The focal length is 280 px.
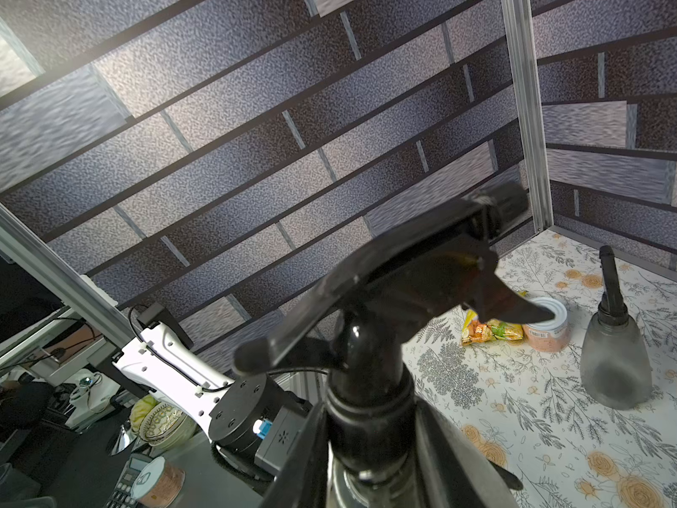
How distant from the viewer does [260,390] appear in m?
0.238

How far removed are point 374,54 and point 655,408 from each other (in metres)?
0.704

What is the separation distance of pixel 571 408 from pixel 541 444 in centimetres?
7.2

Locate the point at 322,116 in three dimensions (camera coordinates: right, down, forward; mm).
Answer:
(-29, -254, 570)

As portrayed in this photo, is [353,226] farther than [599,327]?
Yes

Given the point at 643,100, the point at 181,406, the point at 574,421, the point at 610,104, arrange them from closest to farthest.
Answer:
the point at 181,406 < the point at 574,421 < the point at 643,100 < the point at 610,104

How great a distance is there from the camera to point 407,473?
2.69 inches

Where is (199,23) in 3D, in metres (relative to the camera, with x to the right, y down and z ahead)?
(-0.221, -0.346, 0.488)

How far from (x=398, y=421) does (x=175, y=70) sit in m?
0.611

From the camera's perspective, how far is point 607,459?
0.343m

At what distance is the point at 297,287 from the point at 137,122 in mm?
413

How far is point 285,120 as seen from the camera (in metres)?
0.563

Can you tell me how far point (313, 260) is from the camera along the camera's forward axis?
2.247 ft

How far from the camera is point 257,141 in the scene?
568 millimetres

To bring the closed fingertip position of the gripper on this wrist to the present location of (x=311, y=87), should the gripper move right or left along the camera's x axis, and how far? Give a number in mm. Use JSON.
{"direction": "left", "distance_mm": 59}

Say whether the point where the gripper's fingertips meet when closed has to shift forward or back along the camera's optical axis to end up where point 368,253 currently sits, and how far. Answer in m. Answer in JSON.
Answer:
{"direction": "back", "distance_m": 0.024}

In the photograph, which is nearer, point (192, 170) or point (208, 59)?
point (208, 59)

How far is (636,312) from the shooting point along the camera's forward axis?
45.4 cm

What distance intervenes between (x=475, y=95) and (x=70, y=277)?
0.894 metres

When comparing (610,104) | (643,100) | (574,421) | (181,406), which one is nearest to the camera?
(181,406)

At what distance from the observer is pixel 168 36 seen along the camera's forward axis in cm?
48.8

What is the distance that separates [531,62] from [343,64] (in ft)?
1.365

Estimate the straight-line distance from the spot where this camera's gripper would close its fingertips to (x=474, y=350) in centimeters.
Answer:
55.5

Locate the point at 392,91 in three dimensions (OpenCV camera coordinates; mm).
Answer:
(114, -311, 577)

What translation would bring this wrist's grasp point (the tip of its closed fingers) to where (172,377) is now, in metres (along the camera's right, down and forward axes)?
(-0.198, 0.081, 0.253)

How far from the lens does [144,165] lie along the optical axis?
21.73 inches

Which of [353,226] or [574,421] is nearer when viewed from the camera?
[574,421]
